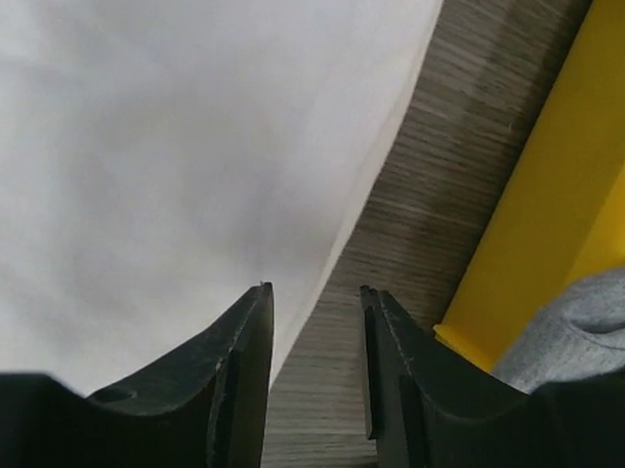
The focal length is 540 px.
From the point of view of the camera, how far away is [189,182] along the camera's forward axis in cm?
15.0

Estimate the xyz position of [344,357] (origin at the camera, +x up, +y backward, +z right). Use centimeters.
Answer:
(-4.4, -19.3, 1.2)

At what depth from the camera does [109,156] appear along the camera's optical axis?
140mm

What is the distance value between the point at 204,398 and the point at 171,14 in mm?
100

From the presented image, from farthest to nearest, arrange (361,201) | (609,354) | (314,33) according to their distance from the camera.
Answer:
(361,201), (314,33), (609,354)

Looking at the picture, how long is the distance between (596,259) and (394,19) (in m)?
0.088

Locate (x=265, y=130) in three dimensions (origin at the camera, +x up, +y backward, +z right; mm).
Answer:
(29, -153, -13)

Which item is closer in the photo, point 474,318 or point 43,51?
point 43,51

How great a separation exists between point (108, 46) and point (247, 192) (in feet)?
0.171

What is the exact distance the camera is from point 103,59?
0.132 meters

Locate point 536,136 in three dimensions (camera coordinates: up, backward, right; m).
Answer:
(0.033, -0.183, 0.077)

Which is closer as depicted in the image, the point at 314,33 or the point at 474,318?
the point at 314,33

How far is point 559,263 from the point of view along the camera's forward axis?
0.154m

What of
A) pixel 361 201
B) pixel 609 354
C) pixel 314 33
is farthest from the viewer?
pixel 361 201

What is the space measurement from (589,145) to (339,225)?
79mm

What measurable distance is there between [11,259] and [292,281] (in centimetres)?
7.9

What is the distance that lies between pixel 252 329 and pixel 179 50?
75 mm

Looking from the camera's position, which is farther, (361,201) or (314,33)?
(361,201)

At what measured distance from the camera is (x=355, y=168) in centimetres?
16.9

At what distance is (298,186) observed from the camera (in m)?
0.163

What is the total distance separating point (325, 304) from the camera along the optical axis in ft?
0.598

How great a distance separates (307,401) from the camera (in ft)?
0.635

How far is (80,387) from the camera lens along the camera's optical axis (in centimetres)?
15.8
